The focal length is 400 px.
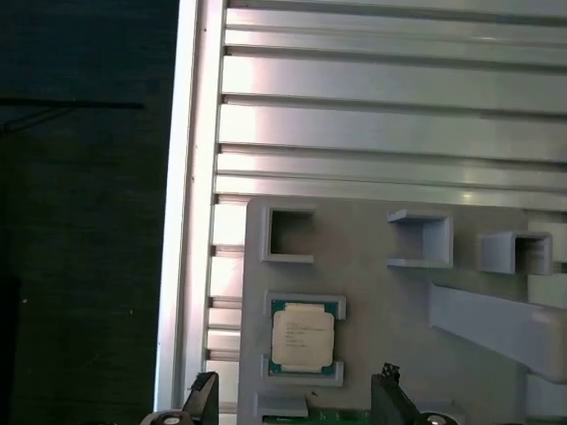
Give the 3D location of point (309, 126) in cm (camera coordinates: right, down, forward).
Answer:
(2.0, -6.7, 31.7)

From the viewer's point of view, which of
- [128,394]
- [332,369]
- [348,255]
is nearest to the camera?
[332,369]

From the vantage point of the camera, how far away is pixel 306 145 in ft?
1.036

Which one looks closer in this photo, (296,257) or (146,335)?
(296,257)

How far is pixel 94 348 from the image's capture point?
3.581 feet

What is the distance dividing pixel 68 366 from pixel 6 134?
0.660m

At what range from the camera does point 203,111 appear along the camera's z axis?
31.6 centimetres

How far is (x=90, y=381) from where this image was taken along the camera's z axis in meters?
1.083

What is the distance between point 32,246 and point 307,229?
110.6 cm

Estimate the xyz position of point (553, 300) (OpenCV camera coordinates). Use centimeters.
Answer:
(21.2, 6.9, 31.3)

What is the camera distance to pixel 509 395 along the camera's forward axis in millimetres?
300

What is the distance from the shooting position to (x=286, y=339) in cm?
27.9

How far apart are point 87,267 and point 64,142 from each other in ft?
1.223

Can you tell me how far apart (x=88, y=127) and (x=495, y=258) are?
1167 millimetres

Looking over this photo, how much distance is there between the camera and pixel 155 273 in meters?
1.114

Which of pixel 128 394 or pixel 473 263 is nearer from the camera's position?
pixel 473 263

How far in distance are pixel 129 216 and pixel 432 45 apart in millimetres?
992

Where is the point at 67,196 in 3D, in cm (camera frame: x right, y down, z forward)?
(-62.9, -4.5, 113.4)

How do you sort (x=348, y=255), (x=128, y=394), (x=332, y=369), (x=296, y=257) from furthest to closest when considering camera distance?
(x=128, y=394) > (x=348, y=255) > (x=332, y=369) > (x=296, y=257)

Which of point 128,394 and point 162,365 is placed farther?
point 128,394

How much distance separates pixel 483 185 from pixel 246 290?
0.668 feet

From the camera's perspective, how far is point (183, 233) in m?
0.307

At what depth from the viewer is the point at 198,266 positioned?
305mm
